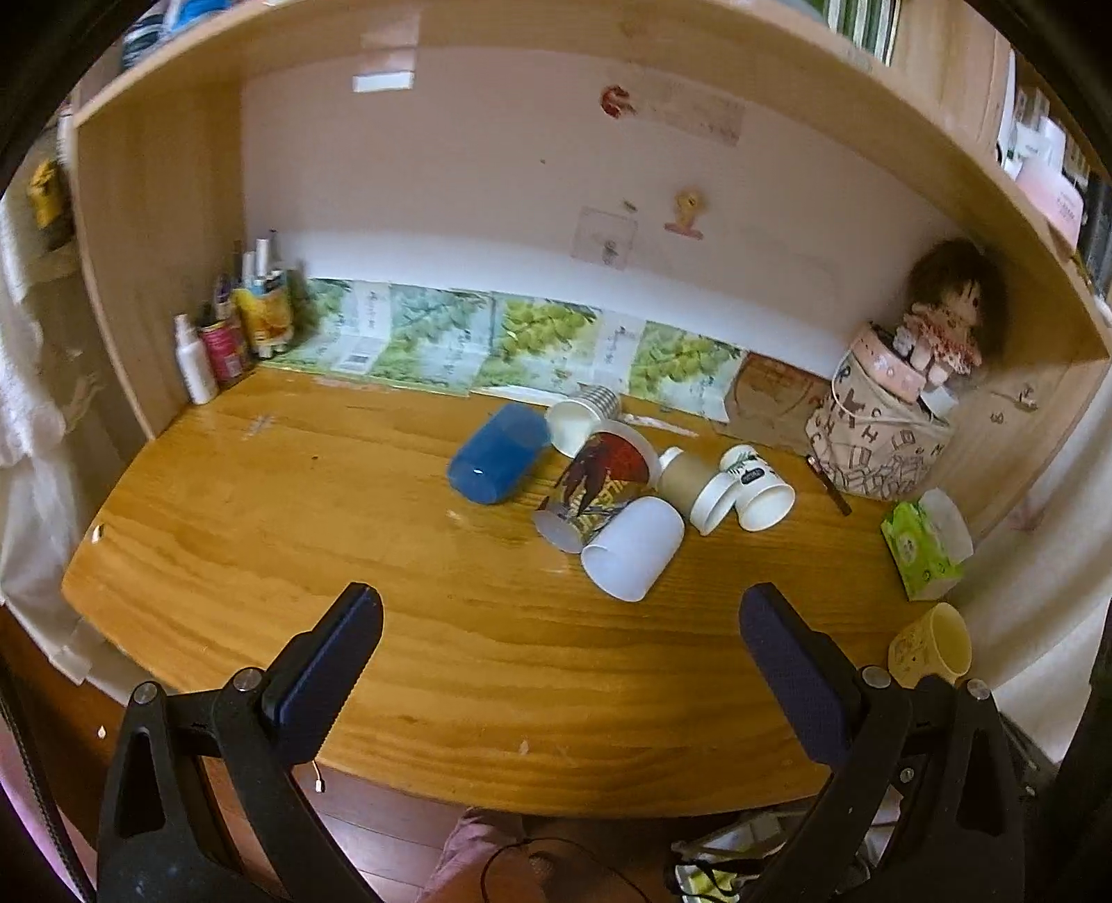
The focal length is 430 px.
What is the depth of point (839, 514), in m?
0.509
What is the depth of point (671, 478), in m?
0.440
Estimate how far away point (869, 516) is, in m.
0.516
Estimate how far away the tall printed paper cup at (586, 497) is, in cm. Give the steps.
Actual span ≈ 13.4 cm
Endpoints: (547, 539), (644, 437)
Apparent span = √((644 - 547)² + (539 - 437)²) = 141 px
Depth = focal length × actual span / apparent span = 430 × 13.4 / 141 = 40.9 cm
